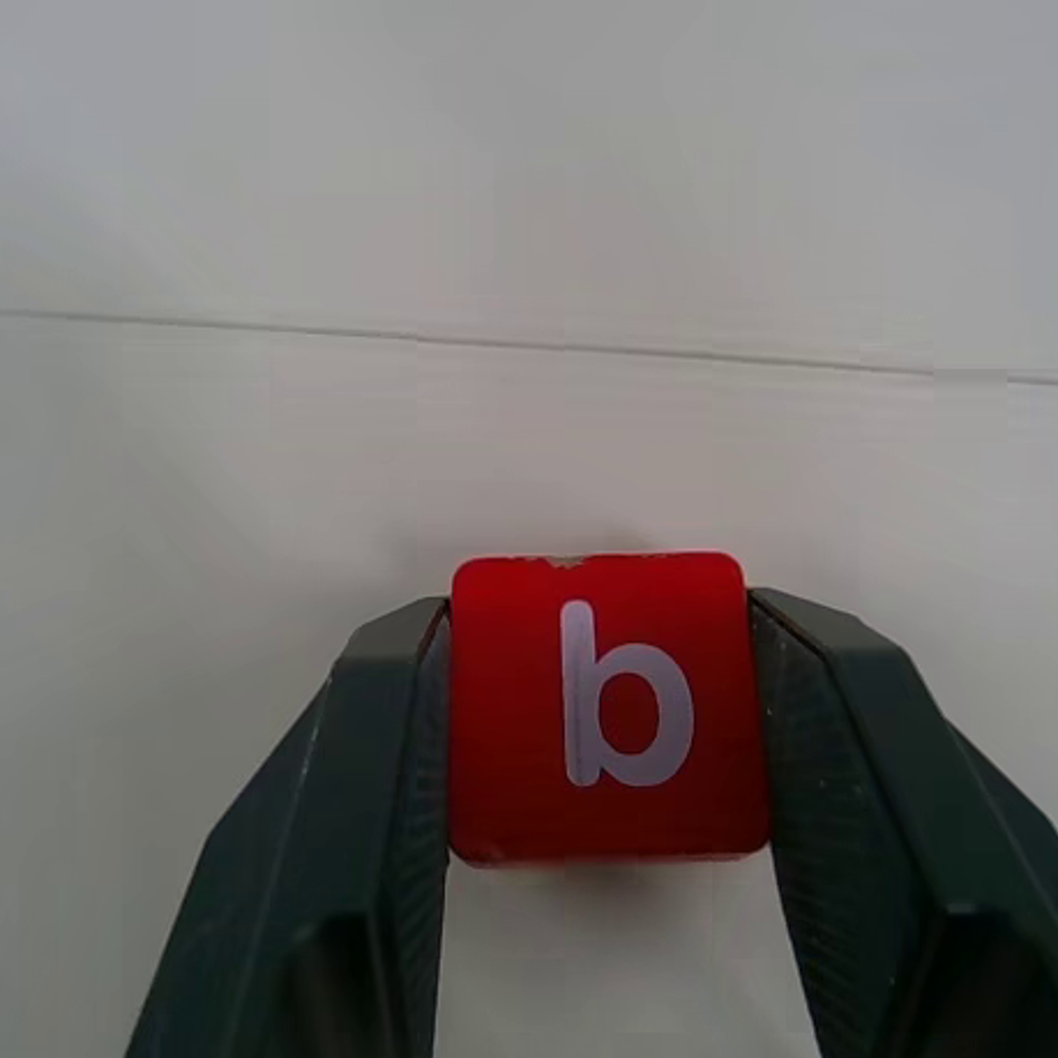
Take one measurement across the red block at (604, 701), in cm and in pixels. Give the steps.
Physical size ≈ 3.0 cm
Edge pixels: (601, 556), (609, 855)
Size in the image = sqrt((609 - 601)^2 + (855 - 556)^2) = 299 px
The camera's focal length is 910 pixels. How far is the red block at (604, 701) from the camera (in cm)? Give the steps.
Depth = focal length * physical size / size in the image = 910 * 3.0 / 299 = 9.1 cm
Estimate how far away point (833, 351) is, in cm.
12.7
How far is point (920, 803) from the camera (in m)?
0.062
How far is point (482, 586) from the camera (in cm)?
9.6
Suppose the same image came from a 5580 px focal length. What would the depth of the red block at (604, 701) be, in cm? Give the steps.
Depth = focal length * physical size / size in the image = 5580 * 3.0 / 299 = 56.0 cm
